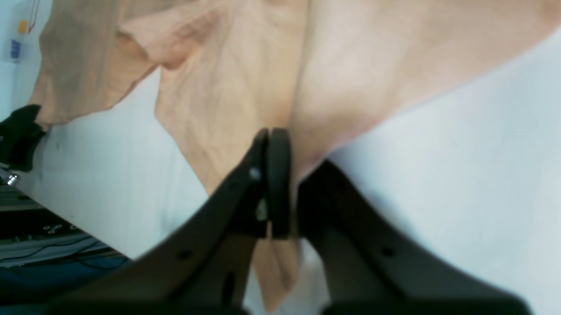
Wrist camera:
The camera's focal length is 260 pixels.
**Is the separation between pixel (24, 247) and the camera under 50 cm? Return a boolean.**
false

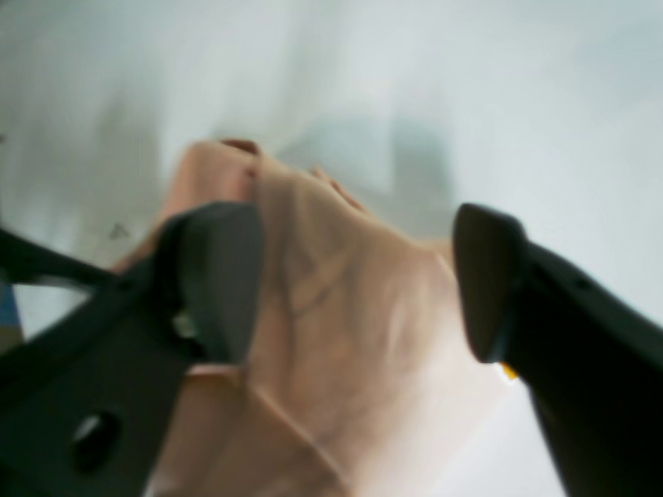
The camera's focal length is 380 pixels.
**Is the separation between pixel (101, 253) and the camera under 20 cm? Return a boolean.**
false

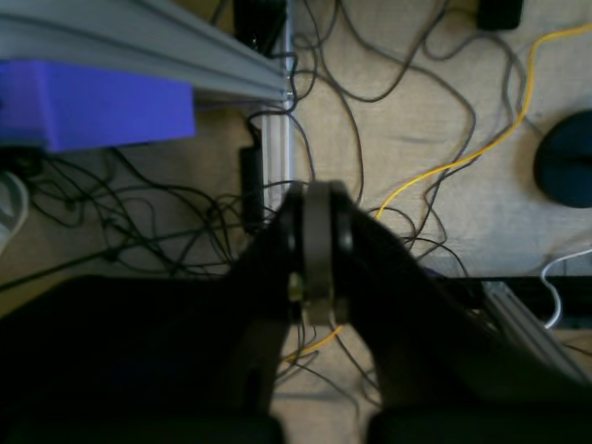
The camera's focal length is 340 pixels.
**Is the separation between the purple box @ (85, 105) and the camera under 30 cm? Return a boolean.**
true

